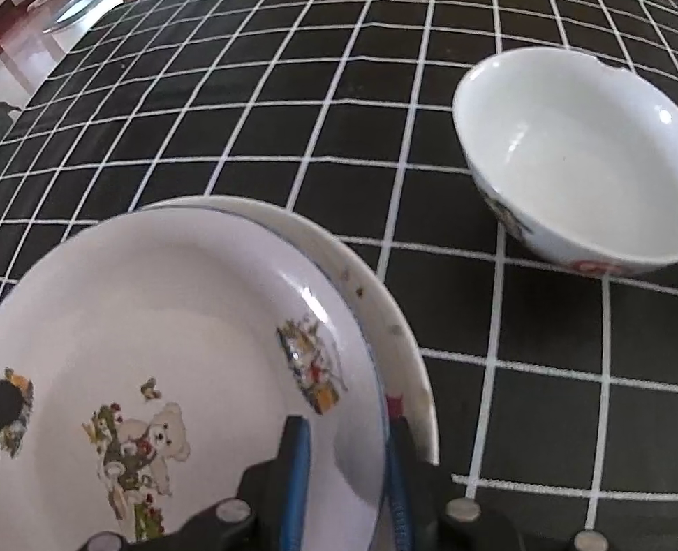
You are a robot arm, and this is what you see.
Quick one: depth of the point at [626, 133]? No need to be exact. 6 inches
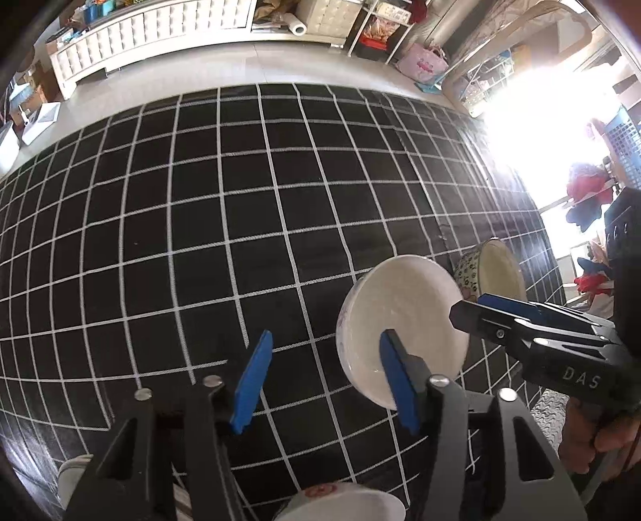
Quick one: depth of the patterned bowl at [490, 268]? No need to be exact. 9 inches
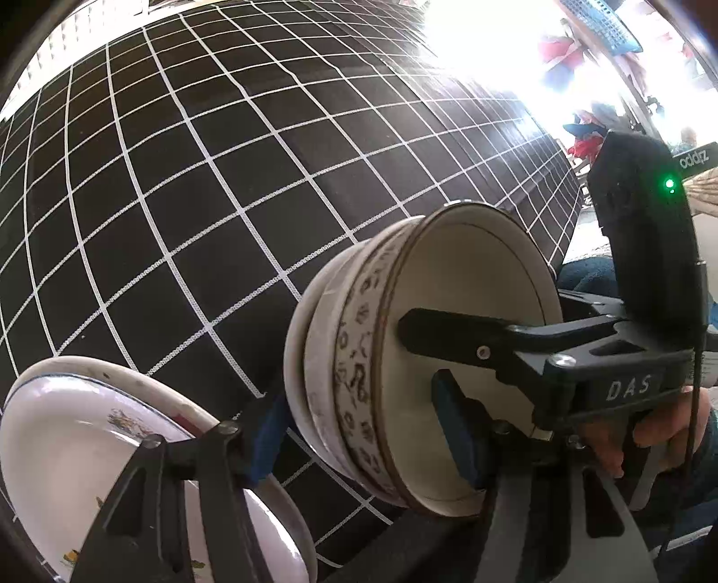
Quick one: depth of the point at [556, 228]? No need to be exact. 12 inches
